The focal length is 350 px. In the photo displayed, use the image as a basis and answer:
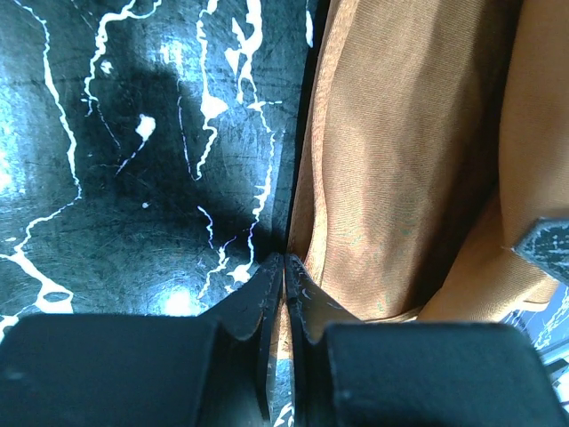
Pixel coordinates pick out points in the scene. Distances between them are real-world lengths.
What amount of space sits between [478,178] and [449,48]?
72 millimetres

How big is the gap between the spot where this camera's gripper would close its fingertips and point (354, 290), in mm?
50

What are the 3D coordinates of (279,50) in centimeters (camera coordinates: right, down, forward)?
(-0.2, -5.3, 10.9)

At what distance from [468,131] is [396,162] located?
0.133 feet

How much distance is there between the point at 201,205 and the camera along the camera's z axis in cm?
12.3

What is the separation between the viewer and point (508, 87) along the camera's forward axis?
0.433 ft

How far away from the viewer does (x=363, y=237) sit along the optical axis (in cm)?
16.4

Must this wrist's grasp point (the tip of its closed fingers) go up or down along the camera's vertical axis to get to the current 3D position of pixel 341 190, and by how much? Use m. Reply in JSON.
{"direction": "up", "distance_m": 0.030}

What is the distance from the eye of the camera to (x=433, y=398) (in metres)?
0.03

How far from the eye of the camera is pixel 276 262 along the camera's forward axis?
138 mm

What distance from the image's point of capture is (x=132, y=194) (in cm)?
11.1

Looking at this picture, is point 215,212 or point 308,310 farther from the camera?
point 215,212

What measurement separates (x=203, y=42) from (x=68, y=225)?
0.226 feet

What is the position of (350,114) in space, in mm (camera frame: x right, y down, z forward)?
(24, -39, 130)

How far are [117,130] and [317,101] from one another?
63 mm

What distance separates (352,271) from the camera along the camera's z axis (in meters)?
0.17

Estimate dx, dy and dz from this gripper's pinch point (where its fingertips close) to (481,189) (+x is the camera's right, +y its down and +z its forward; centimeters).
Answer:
(10.5, -3.4, 3.2)

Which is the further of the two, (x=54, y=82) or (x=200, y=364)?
(x=54, y=82)

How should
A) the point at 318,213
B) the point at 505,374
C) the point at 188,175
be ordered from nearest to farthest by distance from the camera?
the point at 505,374 < the point at 188,175 < the point at 318,213

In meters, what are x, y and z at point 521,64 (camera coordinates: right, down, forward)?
(0.086, -0.056, 0.125)

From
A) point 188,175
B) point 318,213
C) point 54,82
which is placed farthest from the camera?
point 318,213

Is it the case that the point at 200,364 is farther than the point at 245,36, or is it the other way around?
the point at 245,36

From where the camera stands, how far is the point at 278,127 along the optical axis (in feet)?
0.40

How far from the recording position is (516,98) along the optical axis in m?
0.13

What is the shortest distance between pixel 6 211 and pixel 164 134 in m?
0.05

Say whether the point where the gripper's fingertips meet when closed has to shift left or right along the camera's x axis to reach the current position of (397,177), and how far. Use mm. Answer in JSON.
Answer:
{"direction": "right", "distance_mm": 52}

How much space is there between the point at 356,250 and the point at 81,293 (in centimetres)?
11.5
